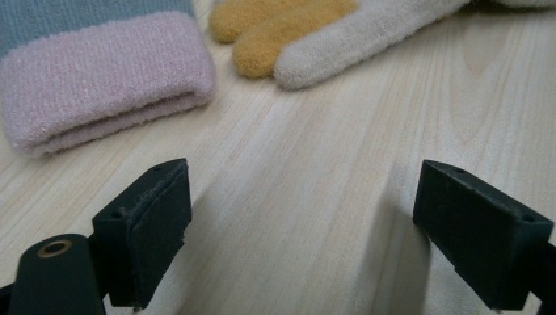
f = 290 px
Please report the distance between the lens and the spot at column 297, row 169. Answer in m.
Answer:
0.112 m
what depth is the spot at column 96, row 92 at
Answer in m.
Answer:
0.106 m
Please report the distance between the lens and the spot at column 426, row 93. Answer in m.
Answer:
0.131 m
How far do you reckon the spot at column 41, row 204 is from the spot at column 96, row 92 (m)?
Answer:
0.046 m
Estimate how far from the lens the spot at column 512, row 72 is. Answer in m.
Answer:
0.138 m
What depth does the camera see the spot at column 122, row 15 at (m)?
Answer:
0.134 m
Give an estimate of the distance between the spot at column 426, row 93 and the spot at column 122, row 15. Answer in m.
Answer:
0.148 m
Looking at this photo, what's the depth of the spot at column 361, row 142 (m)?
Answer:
0.119 m
